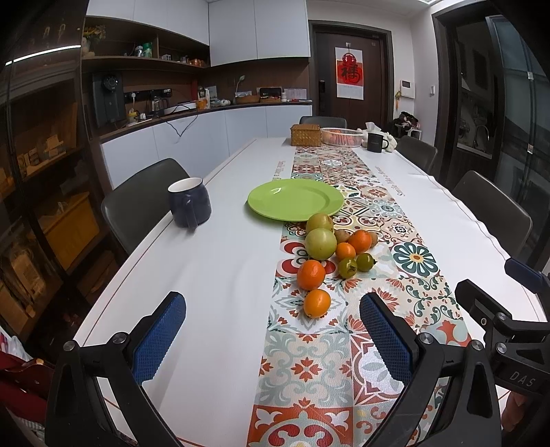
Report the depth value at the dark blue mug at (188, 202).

Estimated at 38.2 cm.

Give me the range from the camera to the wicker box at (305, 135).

100.6 cm, roughly.

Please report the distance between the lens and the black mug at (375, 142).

Approximately 93.5 cm.

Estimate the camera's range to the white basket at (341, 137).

Roughly 101.2 cm from the viewpoint.

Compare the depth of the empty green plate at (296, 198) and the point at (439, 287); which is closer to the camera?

The point at (439, 287) is in front.

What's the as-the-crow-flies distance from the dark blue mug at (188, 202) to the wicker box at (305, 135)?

Close to 83.9 cm.

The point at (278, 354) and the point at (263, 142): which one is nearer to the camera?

The point at (278, 354) sits closer.

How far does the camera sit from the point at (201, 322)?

It's roughly 24.7 cm from the lens.

